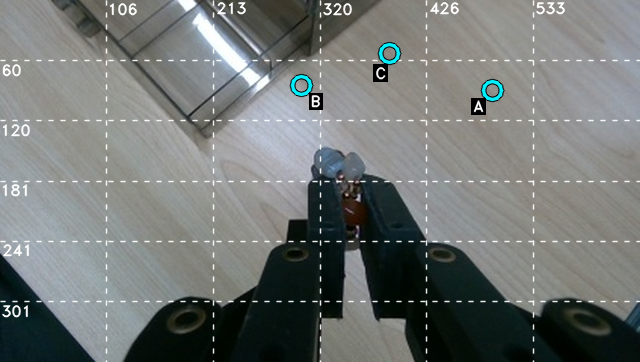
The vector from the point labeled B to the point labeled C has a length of 70 mm.
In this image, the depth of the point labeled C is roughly 242 mm.
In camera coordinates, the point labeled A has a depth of 245 mm.
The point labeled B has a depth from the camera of 232 mm.
